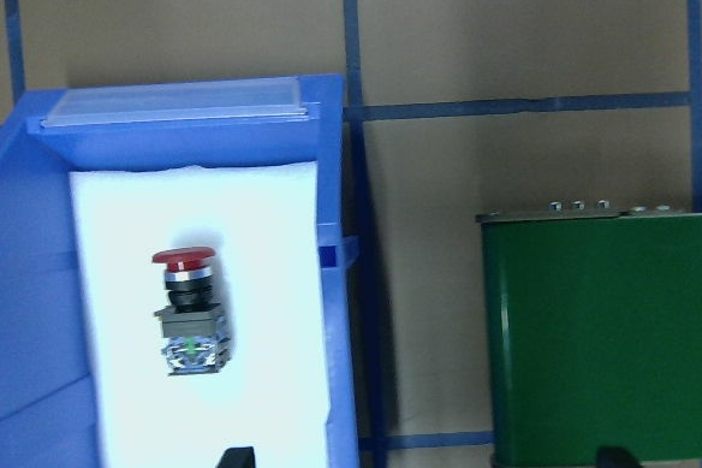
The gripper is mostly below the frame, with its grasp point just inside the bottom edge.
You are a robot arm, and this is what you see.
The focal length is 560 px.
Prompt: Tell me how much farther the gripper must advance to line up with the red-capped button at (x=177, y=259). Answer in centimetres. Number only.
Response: 18

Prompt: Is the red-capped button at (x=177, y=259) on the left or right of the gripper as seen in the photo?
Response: left

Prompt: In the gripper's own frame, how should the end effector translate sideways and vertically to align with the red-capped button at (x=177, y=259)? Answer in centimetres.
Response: left 14 / up 4

